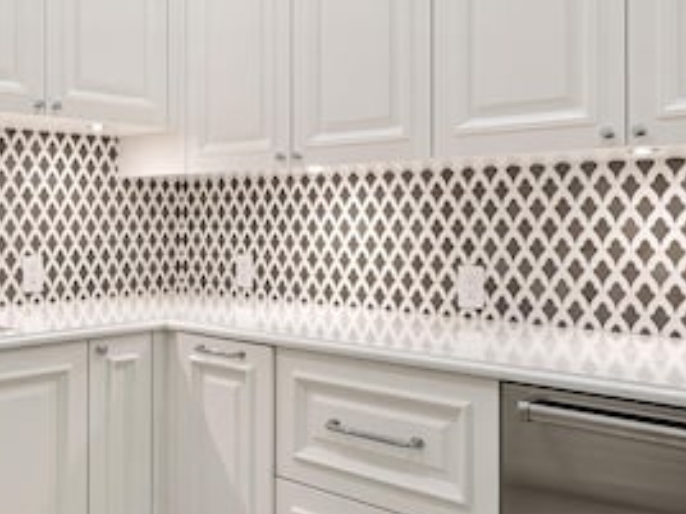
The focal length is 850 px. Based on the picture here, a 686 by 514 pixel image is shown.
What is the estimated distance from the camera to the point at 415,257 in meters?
2.66

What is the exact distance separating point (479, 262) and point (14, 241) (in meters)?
1.48

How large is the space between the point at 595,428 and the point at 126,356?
4.11 ft

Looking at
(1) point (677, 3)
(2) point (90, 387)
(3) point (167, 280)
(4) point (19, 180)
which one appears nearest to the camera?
(1) point (677, 3)

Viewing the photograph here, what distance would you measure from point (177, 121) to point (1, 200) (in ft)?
2.12

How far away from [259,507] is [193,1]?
1622mm

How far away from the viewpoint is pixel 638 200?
2.29 meters

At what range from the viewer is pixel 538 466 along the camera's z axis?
5.91 feet

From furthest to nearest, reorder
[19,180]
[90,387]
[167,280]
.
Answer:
[167,280]
[19,180]
[90,387]

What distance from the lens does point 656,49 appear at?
1.93 metres

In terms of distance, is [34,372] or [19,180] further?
[19,180]

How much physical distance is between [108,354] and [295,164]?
2.55 ft

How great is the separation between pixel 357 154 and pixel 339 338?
21.5 inches

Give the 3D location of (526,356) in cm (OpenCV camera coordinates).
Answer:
(38, 22, 195)

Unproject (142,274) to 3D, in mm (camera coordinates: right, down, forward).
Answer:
(-768, 68, 3141)

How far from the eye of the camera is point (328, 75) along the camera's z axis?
243cm

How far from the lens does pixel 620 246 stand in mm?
2319

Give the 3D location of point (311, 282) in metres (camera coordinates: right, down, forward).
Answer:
(-0.12, 0.09, 2.91)

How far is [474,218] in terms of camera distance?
8.37 ft

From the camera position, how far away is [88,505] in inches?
89.3

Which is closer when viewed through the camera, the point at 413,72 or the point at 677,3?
the point at 677,3

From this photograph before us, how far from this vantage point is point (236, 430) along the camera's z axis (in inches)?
90.9

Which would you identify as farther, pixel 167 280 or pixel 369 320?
pixel 167 280
